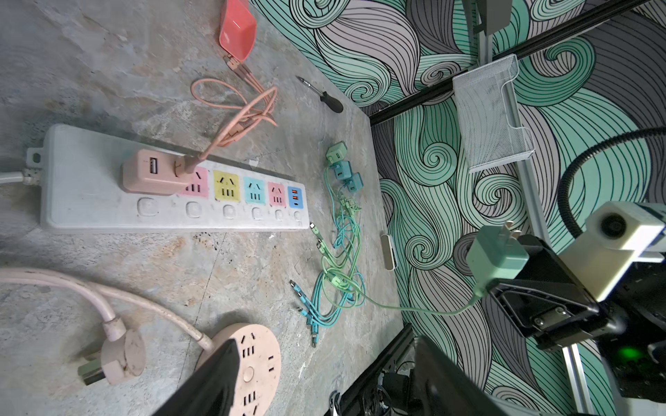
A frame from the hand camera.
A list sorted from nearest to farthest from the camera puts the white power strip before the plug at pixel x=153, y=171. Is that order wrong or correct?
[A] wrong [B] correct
A
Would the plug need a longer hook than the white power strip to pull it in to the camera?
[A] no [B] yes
A
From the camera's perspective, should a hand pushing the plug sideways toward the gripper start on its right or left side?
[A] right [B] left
B
